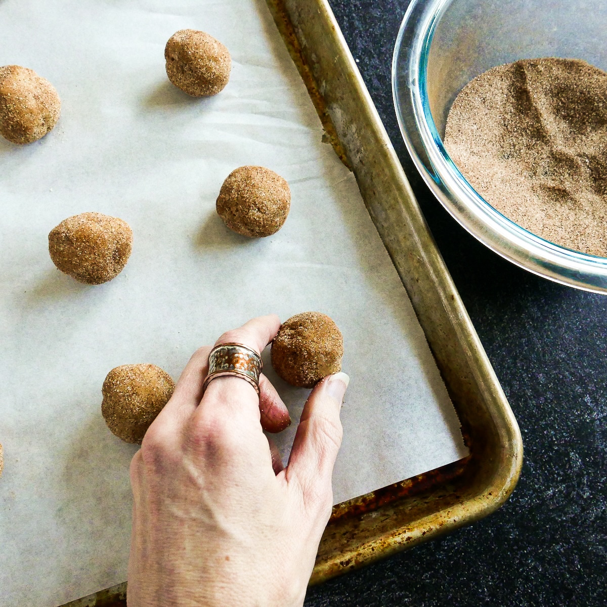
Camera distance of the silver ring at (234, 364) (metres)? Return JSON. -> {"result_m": 0.313}
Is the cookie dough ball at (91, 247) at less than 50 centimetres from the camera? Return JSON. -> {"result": true}
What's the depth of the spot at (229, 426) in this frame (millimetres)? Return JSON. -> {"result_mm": 294}
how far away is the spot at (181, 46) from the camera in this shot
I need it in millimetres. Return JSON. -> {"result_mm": 376}
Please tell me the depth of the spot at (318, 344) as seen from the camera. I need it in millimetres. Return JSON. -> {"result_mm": 347}
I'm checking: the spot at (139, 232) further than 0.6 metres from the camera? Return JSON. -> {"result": false}
